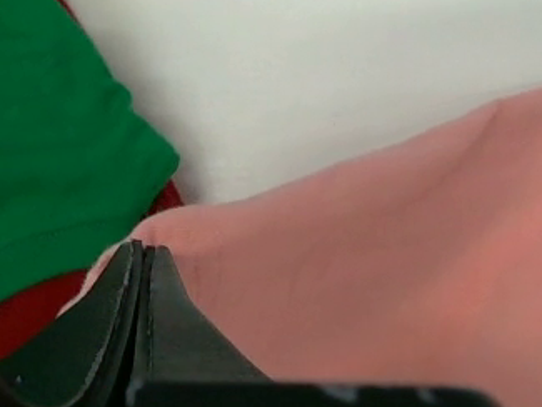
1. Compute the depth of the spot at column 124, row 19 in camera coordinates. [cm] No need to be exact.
Looking through the camera, the spot at column 124, row 19 is about 34 centimeters away.
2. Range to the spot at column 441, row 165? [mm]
The spot at column 441, row 165 has a depth from the camera of 288 millimeters.
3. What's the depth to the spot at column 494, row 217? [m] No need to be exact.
From the lens, the spot at column 494, row 217 is about 0.28 meters away.
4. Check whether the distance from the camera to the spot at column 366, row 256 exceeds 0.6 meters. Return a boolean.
False
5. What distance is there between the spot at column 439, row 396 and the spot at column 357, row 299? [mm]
The 3D distance between the spot at column 439, row 396 and the spot at column 357, row 299 comes to 248 millimeters.
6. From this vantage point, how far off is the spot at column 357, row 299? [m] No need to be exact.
From where the picture was taken, the spot at column 357, row 299 is about 0.28 meters away.
